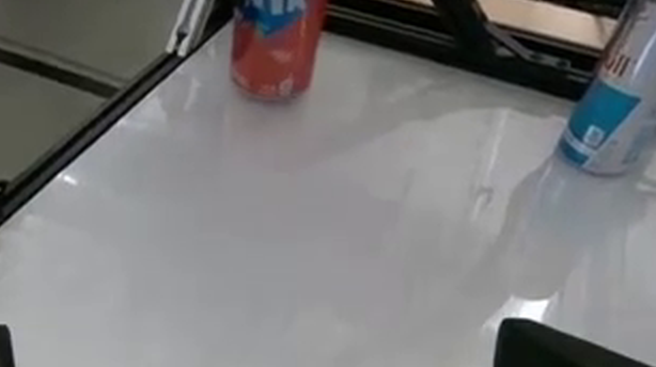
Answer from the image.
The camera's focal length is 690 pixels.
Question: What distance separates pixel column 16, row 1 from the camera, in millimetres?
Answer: 2478 millimetres.

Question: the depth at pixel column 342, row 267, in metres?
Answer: 0.421 metres.

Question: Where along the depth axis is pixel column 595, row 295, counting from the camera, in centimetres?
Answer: 44.2 centimetres.

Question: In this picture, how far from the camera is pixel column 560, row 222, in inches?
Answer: 19.4 inches.

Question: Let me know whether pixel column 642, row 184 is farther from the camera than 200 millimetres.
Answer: Yes.

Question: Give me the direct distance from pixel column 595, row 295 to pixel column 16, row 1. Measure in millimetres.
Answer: 2540 millimetres.

